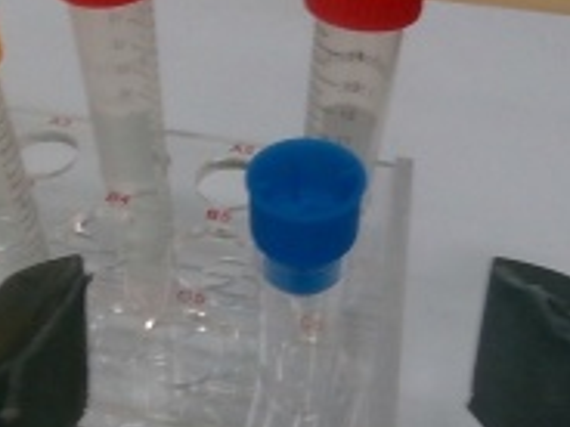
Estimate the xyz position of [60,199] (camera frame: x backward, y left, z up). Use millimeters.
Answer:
(-251, 86, 5)

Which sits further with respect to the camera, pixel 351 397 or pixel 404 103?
pixel 404 103

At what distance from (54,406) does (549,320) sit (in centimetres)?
5.9

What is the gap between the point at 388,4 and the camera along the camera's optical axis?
11.7 cm

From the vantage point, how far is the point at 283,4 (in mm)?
364

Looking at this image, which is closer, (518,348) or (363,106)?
(518,348)

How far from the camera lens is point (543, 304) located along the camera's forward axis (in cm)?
8.4

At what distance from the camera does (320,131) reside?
0.138 m

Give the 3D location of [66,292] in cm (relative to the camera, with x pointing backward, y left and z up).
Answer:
(-8.5, 2.8, -1.0)

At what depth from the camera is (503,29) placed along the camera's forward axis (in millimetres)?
358

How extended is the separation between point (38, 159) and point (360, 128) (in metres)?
0.173

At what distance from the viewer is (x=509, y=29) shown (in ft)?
1.176

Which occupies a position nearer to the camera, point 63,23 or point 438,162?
point 438,162

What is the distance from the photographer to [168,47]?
0.328m

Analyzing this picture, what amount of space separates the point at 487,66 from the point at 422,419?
0.195m

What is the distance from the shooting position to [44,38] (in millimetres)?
327

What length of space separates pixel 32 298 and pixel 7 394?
20mm
